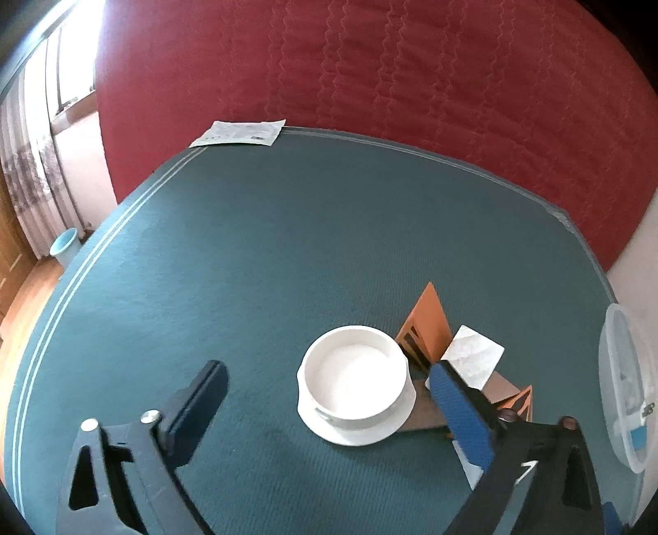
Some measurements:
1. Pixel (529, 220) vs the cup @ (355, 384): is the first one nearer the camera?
No.
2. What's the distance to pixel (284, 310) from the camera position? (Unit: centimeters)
~16 centimeters.
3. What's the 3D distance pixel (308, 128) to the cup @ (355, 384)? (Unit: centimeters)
~43 centimeters.
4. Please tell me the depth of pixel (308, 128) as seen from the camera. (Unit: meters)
~0.39 meters.
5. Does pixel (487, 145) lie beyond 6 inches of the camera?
Yes.
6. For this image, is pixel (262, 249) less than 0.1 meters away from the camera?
No.
